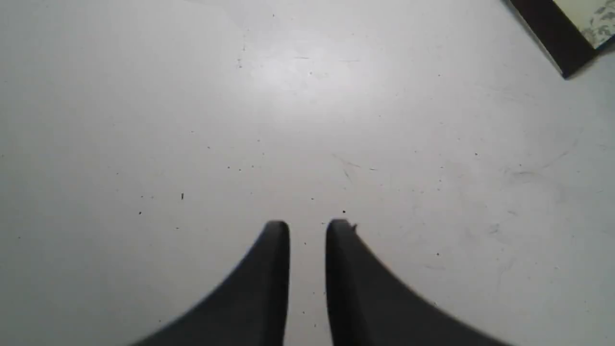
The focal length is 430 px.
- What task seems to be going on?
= Unclear; perhaps moving over a tabletop
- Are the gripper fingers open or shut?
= Slightly open
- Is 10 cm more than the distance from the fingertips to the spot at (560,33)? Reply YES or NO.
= NO.
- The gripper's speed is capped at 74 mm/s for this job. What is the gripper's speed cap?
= The gripper's speed cap is 74 mm/s.
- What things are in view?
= Dark gripper fingers, a scuffed pale surface, a dark-edged object
